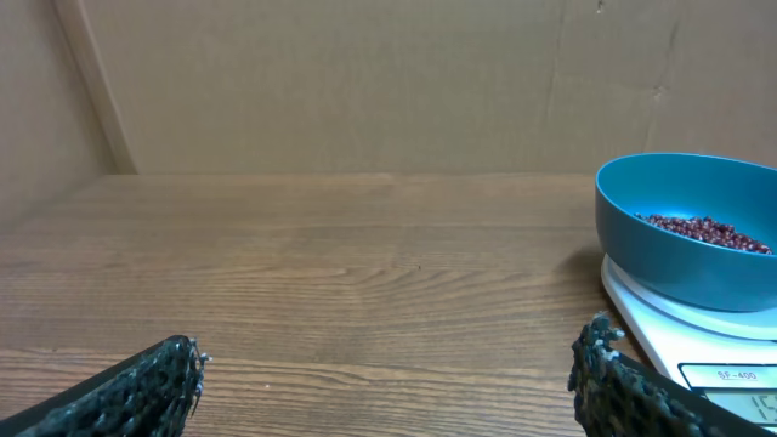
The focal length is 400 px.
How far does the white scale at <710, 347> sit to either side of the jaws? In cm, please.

22.2 cm to the right.

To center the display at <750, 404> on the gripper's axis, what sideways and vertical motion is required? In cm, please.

21.8 cm to the right, 13.2 cm down.

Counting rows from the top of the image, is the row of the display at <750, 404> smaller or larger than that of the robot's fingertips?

Larger.

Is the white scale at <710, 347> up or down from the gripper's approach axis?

Down.

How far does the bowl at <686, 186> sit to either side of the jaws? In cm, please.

27.9 cm to the right.

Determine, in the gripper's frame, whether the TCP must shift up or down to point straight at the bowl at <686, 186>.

Down.

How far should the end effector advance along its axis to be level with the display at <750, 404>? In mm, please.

93 mm.

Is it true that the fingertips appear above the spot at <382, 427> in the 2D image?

Yes.

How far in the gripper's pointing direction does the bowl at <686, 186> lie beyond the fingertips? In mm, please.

274 mm.

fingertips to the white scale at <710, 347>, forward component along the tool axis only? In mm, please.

133 mm.

